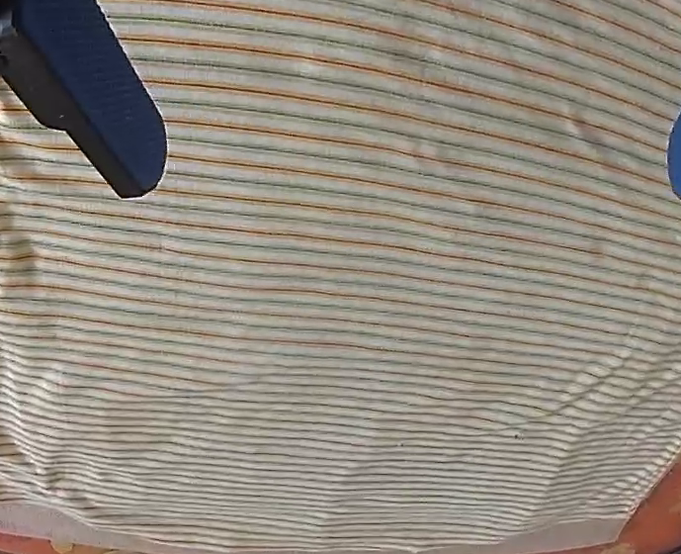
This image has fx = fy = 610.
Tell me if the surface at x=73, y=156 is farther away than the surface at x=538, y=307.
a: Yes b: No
b
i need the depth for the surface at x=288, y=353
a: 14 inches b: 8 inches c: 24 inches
a
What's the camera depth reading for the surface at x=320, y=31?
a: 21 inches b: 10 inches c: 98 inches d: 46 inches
b
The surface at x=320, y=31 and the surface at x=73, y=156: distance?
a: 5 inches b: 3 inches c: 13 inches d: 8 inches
a
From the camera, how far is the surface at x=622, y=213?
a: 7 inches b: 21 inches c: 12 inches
c
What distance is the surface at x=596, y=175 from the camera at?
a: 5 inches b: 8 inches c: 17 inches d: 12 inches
d
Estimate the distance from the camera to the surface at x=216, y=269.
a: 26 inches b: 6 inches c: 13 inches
c
